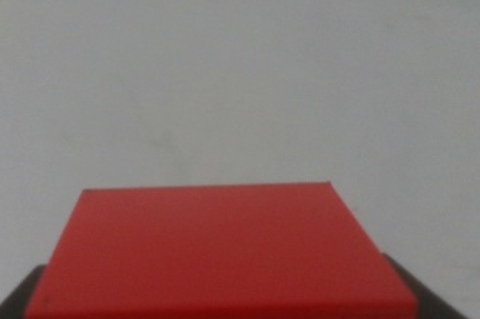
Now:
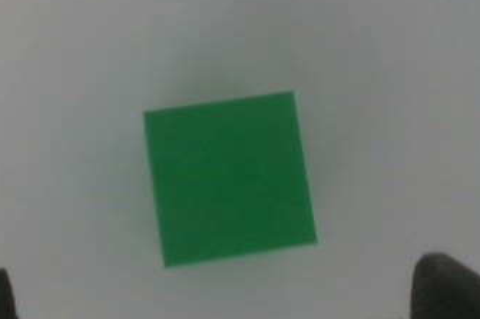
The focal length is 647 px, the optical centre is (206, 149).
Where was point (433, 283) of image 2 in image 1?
on the gripper
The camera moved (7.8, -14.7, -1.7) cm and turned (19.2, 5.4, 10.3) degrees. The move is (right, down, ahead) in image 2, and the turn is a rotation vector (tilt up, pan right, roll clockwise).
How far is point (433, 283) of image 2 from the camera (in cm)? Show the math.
Same point in image 1: it moves with the camera, so can't triangulate
Estimated depth ≈ 10.7 cm
